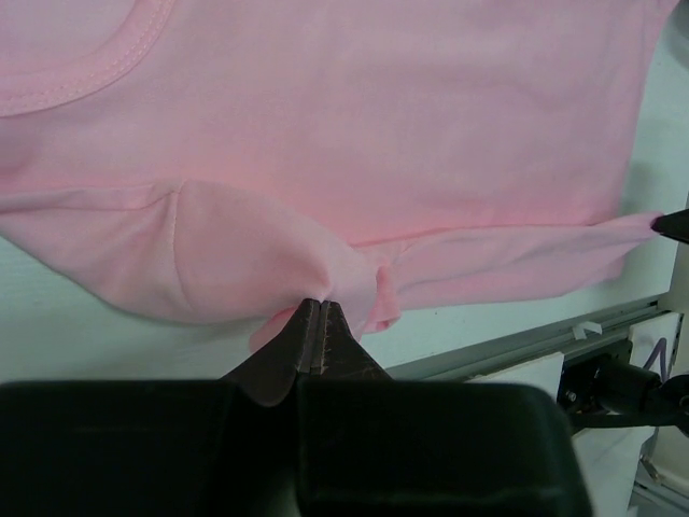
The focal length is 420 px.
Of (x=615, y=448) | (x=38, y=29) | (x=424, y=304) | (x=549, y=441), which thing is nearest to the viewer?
(x=549, y=441)

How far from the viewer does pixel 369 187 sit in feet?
0.899

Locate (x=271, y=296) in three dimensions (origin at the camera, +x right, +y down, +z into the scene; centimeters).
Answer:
(-2.8, 1.5, 18.1)

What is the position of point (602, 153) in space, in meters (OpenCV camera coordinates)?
(0.286, -0.117, 0.450)

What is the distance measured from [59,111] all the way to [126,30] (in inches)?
1.79

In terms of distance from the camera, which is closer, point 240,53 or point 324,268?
point 324,268

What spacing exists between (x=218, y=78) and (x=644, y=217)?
0.431 metres

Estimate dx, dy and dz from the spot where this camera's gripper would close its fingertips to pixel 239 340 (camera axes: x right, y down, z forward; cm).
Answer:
(-4.9, 2.7, 9.0)

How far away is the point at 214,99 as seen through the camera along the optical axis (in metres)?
0.207

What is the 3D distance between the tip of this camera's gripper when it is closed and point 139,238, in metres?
0.100

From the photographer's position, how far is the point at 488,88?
0.324 m

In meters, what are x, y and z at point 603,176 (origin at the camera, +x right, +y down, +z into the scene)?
(0.294, -0.095, 0.461)

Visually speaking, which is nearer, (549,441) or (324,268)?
(549,441)

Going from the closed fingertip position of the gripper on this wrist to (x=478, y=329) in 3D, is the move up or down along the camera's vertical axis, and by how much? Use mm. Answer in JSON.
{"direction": "down", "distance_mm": 42}

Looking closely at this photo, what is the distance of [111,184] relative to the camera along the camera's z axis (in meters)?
0.187

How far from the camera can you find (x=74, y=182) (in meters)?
0.179

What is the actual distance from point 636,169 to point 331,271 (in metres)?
0.518

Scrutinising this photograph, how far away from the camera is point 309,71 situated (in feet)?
0.767

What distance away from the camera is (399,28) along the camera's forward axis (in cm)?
26.4

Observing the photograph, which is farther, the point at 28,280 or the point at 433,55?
the point at 433,55

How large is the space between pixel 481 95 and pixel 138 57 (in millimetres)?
244

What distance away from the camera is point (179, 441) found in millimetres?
31

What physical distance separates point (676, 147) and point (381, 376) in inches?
27.45

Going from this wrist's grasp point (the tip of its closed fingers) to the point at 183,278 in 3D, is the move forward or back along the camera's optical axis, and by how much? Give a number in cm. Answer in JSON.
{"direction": "forward", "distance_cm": 5.2}

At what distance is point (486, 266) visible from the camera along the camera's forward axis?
346mm

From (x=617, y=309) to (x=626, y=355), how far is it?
2.91 inches

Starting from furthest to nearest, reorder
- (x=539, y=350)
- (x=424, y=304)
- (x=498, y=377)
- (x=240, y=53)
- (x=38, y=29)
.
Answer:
(x=539, y=350)
(x=498, y=377)
(x=424, y=304)
(x=240, y=53)
(x=38, y=29)
